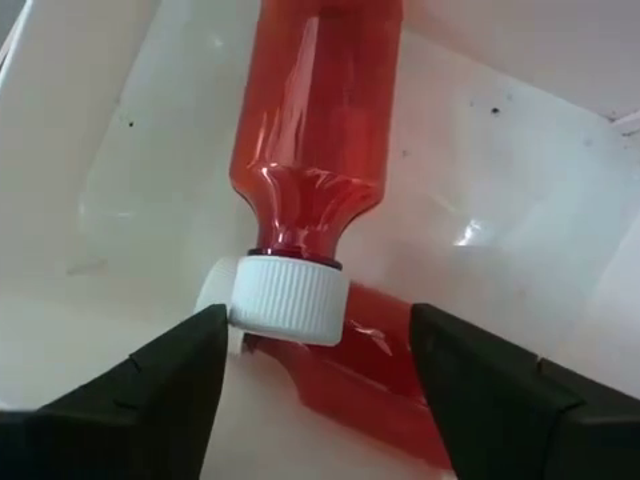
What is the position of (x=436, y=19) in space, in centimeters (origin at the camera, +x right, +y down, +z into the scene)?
(3.9, -7.4, 14.8)

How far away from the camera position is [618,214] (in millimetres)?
147

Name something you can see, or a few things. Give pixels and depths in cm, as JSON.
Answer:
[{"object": "small white bin", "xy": [519, 200], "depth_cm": 14.9}, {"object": "white cap", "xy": [286, 294], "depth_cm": 10.4}, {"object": "red bottle", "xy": [311, 120], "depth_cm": 11.3}]

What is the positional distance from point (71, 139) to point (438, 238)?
133mm

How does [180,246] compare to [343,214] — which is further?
[180,246]

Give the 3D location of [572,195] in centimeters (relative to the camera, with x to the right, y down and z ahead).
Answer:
(8.2, -1.5, 14.8)

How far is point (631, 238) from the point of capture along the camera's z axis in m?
0.15

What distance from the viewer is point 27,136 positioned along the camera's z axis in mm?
129

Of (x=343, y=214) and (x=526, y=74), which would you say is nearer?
(x=343, y=214)

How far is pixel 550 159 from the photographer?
0.15 metres

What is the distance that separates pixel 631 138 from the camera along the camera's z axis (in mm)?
145

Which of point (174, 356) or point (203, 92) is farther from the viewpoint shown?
point (203, 92)

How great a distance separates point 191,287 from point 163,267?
0.01 meters

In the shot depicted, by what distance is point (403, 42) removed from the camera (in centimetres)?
15.0

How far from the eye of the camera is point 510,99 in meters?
0.15

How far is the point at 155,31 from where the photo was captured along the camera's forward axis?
0.15 metres

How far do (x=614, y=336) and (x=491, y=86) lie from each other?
0.304ft

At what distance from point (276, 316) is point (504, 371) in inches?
2.02
